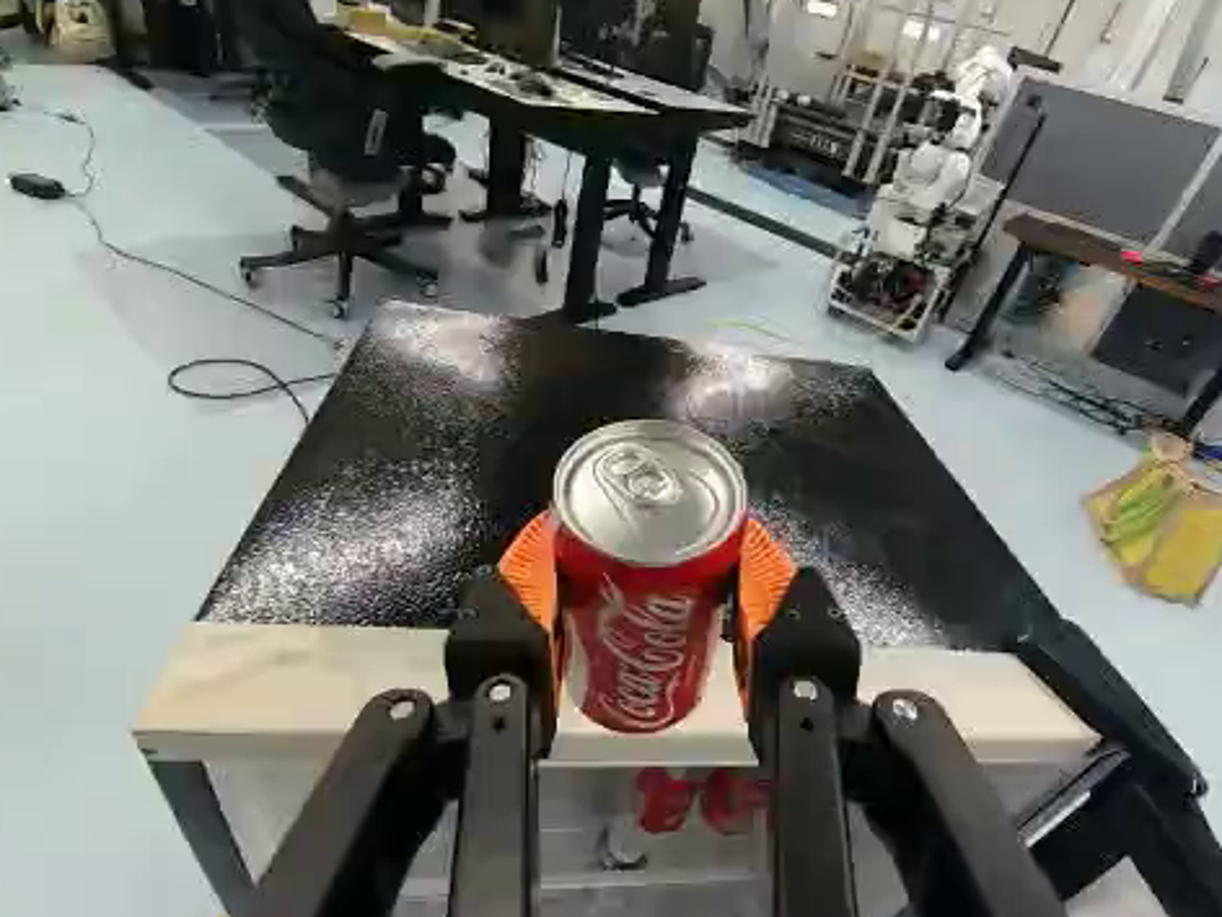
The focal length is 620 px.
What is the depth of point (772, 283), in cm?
325.0
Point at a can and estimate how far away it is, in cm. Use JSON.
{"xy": [651, 493], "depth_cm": 13.9}
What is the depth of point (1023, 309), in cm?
304.5
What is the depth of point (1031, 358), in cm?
308.8
